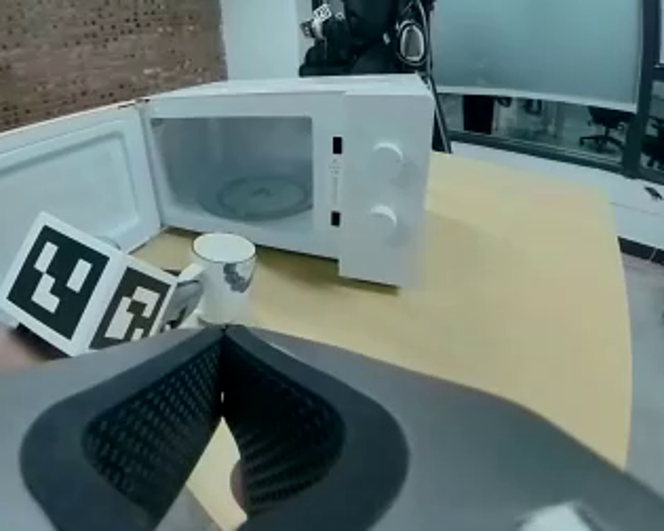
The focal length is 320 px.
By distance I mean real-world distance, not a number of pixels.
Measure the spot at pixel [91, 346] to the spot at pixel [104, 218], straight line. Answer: 0.369 metres
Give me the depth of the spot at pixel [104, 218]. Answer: 0.409 metres
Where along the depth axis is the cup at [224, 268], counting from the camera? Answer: 0.330 metres
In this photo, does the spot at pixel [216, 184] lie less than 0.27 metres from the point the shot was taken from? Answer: No
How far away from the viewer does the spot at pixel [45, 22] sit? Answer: 1.373 metres
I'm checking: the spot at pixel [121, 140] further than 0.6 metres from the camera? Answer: No
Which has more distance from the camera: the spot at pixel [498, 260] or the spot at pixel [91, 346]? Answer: The spot at pixel [498, 260]
